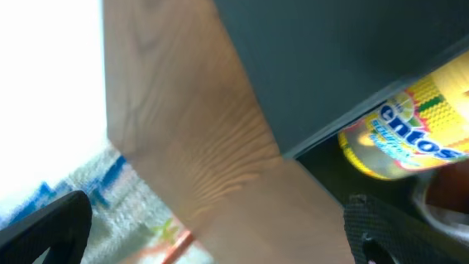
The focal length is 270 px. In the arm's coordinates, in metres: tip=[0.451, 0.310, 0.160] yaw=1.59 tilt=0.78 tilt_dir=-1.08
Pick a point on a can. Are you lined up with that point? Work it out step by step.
Can: at (420, 134)
Spot straight below the gripper: (326, 94)
Gap right in the picture ≈ 0.047 m
Gap up in the picture ≈ -0.010 m
Picture right, in the arm's axes = (cos(yaw), sin(yaw)) = (cos(1.59), sin(1.59)) = (-0.019, 1.000)
Picture up, in the arm's axes = (-sin(yaw), cos(yaw)) = (-1.000, -0.019)
Move = gap right × picture right + gap up × picture up = 0.047 × (-0.019, 1.000) + (-0.010) × (-1.000, -0.019) = (0.009, 0.047) m
Target = tip + move = (0.451, 0.310) + (0.009, 0.047) = (0.460, 0.357) m
Distance to move = √(0.009² + 0.047²) = 0.048 m
Lined up (within 0.02 m)? 0.048 ≥ 0.02, so no
